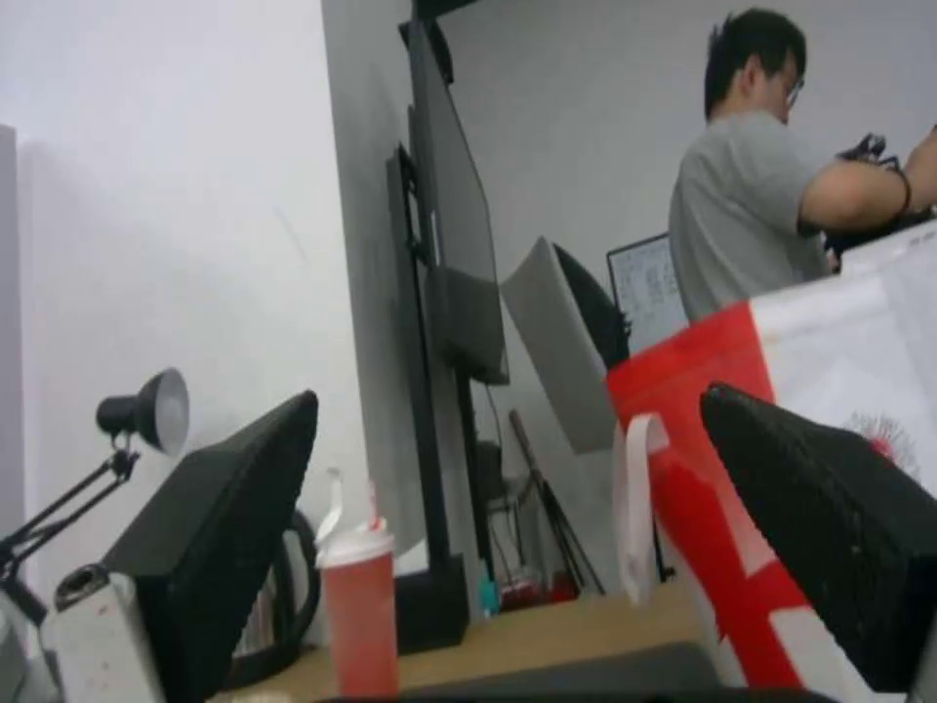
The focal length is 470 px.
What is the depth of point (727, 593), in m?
0.36
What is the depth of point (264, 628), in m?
0.85
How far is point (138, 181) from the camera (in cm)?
113.7
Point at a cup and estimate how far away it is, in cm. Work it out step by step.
Position in the image: (356, 559)
Edges: (326, 611), (394, 608)
Span in the image = √((394 - 326)² + (611 - 608)²) = 68 px
Physical span ≈ 7.3 cm
Depth = focal length × physical span / span in the image = 470 × 7.3 / 68 = 50.5 cm
